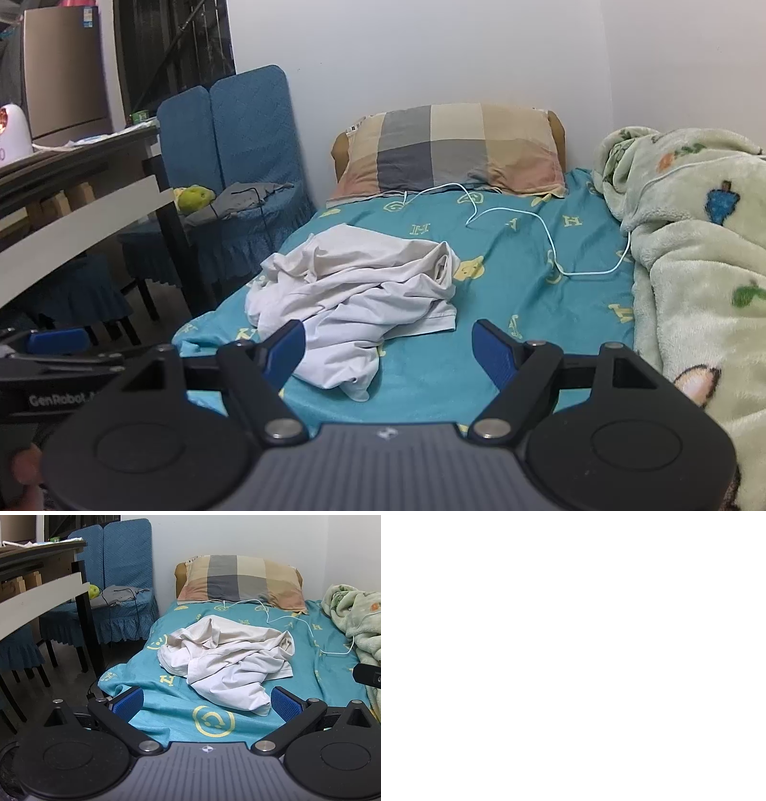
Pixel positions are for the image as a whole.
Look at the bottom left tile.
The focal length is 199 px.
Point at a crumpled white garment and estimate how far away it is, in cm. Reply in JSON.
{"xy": [227, 660], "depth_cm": 44.2}
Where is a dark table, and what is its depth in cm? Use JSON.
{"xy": [59, 548], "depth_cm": 48.5}
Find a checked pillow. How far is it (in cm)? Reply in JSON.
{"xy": [239, 582], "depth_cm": 106.7}
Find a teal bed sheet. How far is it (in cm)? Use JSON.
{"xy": [213, 720], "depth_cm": 32.4}
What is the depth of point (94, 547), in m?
1.128
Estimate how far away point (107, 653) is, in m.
1.284
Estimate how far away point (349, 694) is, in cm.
41.5
